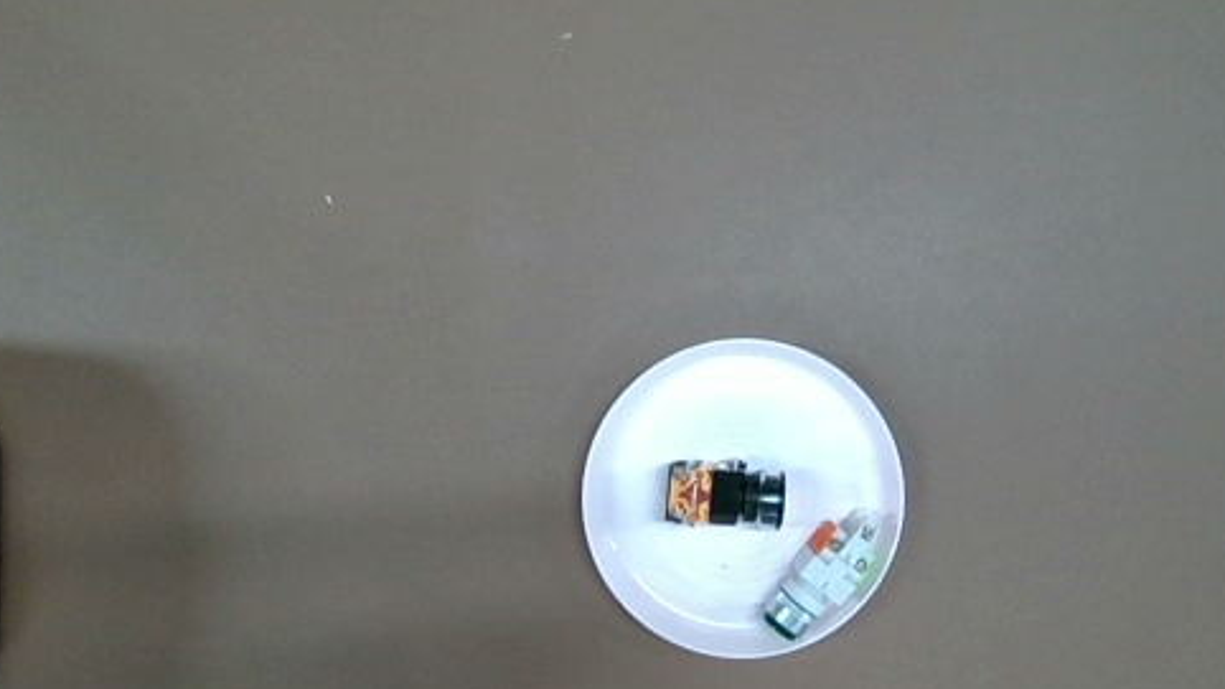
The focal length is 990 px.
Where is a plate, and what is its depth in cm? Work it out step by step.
Location: (763, 402)
Edge pixels: (583, 498), (903, 498)
Apparent span = 903 − 583 = 320 px
Real span ≈ 18.4 cm
Depth = focal length × real span ÷ apparent span = 990 × 18.4 ÷ 320 = 56.9 cm
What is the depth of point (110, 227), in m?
0.58
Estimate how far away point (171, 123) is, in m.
0.57
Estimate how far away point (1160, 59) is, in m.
0.56
